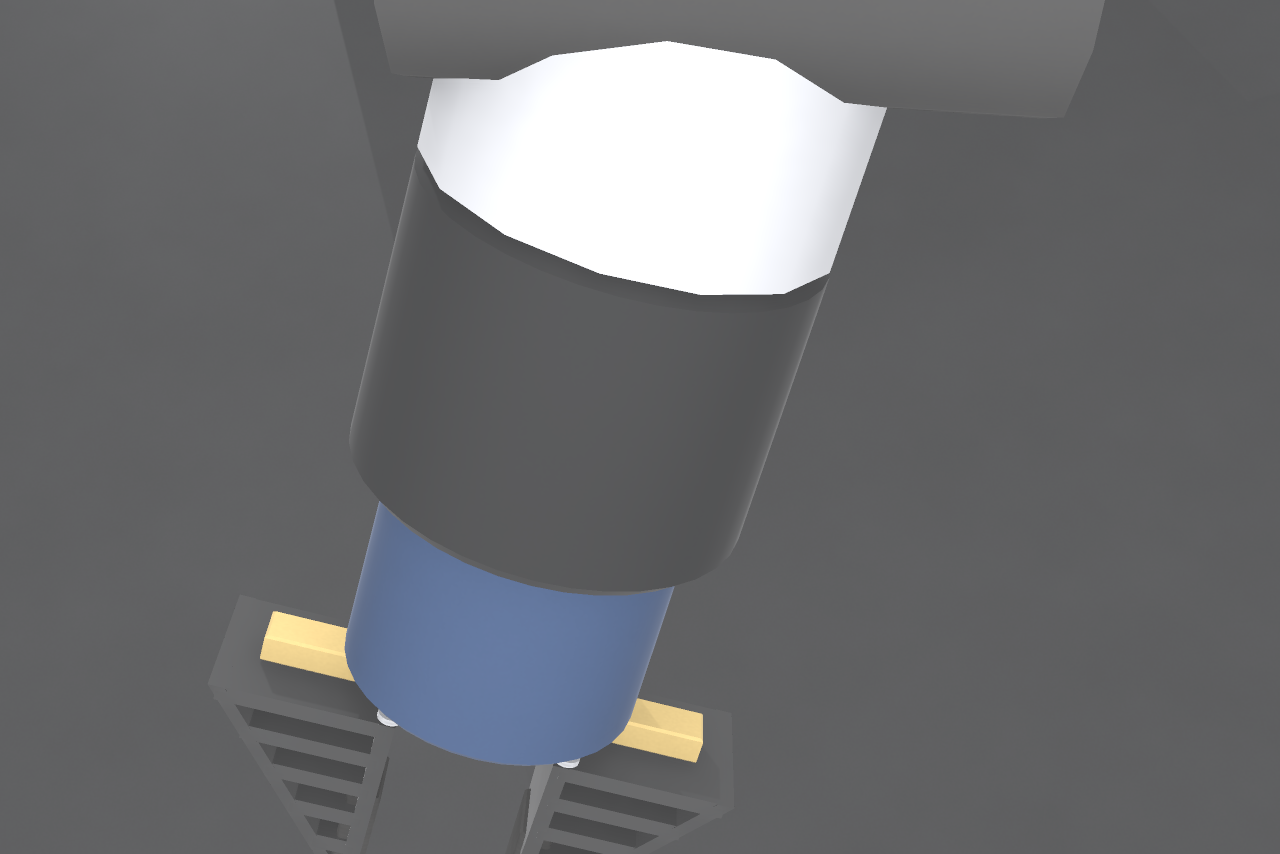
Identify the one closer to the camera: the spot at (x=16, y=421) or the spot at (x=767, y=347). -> the spot at (x=767, y=347)
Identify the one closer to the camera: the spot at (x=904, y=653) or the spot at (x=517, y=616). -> the spot at (x=517, y=616)
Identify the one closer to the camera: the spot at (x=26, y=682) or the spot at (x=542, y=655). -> the spot at (x=542, y=655)
